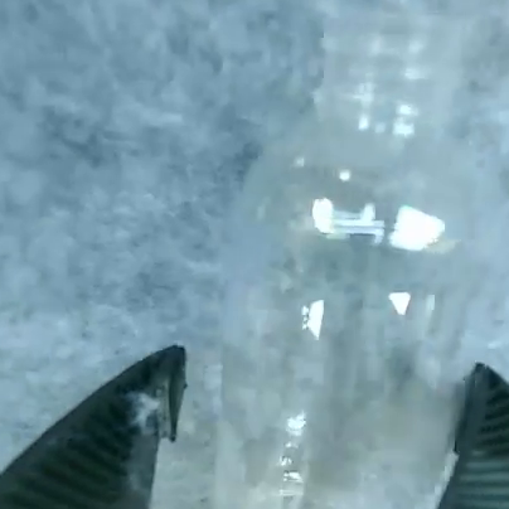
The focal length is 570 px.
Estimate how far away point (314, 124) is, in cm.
10.3
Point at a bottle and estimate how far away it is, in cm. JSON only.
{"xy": [350, 250], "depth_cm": 11.3}
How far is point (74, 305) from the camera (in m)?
0.12
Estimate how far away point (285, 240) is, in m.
0.11
